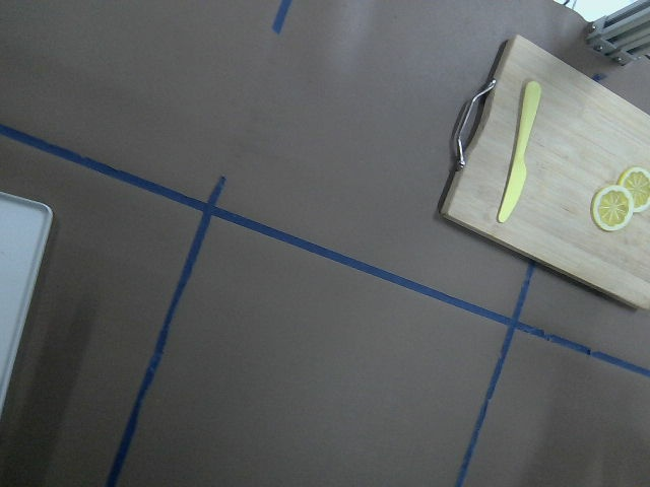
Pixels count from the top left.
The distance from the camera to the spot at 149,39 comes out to 48.6 centimeters.
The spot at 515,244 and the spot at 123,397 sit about 48.1 centimeters from each other.
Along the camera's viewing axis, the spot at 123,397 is 49.5 centimeters out.
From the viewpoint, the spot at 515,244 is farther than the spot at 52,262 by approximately 10.7 centimeters.
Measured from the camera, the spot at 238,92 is 50.9 centimeters away.
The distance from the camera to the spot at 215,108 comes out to 50.4 centimeters.
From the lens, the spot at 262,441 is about 53.2 centimeters away.
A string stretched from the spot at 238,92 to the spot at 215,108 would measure 2.9 centimeters.
